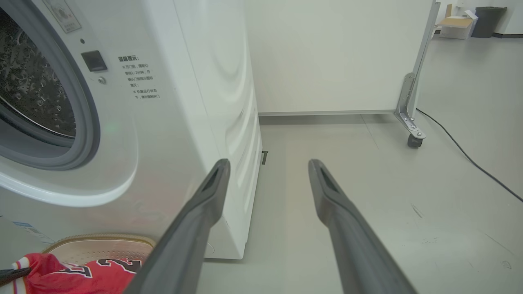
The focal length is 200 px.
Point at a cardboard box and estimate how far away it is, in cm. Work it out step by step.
Pixel: (456, 25)
Opposite edges: (443, 19), (473, 29)
Size in the image = √((473 - 443)² + (29 - 19)²) = 32 px
Physical size ≈ 29.2 cm
Depth = focal length · physical size / size in the image = 200 · 29.2 / 32 = 182.5 cm
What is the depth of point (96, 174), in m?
0.313
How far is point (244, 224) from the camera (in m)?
0.443
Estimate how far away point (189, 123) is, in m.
0.218
